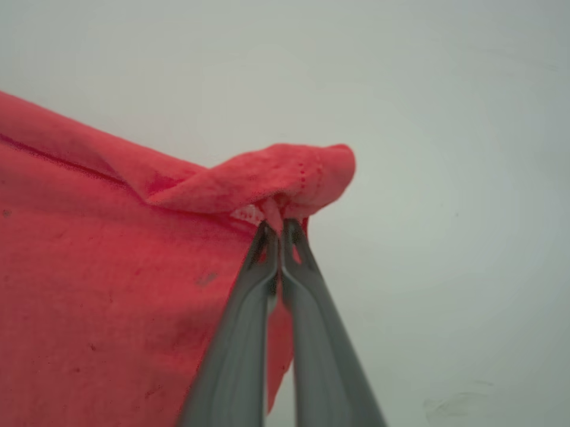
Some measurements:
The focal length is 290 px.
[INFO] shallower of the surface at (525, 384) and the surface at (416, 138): surface at (416, 138)
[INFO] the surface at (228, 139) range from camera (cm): 29.6
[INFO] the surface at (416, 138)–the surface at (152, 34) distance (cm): 27.1
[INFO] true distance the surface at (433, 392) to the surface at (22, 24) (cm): 64.7
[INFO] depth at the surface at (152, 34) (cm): 26.0
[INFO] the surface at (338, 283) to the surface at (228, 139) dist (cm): 20.9
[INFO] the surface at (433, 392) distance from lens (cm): 40.2
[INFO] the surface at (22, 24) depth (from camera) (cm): 25.8
